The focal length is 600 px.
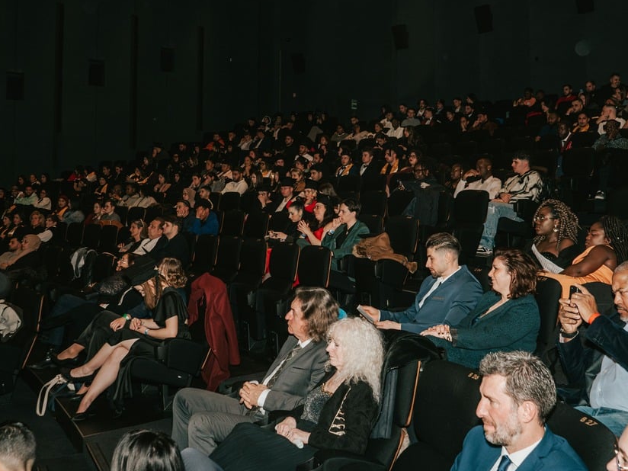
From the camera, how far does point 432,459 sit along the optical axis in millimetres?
2161

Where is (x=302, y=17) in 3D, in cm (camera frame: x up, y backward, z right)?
(543, -1494, -28)

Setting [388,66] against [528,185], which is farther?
[388,66]

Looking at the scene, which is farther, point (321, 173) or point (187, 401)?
point (321, 173)

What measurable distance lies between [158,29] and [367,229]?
11.2 m

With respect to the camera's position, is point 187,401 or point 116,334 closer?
point 187,401

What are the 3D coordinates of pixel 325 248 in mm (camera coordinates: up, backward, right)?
(-105, -4717, 92)

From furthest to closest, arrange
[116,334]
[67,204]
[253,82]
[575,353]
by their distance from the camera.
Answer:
[253,82] → [67,204] → [116,334] → [575,353]

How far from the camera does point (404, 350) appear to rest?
240 centimetres

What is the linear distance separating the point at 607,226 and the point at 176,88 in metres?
12.8

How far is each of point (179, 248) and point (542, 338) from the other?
3763 millimetres

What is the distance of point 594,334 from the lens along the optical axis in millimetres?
2231

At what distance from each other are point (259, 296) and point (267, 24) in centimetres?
1246

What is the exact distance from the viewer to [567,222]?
411cm

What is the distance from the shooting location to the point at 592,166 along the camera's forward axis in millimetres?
6246

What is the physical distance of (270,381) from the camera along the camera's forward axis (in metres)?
3.10

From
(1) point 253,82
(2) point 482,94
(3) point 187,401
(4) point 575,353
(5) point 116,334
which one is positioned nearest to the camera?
(4) point 575,353

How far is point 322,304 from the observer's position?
118 inches

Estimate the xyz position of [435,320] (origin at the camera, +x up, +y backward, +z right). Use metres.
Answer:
(-0.47, -3.34, 0.67)

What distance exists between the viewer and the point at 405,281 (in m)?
5.03

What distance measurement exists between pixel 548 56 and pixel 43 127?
34.7 ft

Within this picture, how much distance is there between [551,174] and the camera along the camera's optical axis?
6462mm

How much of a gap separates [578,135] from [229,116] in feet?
34.4
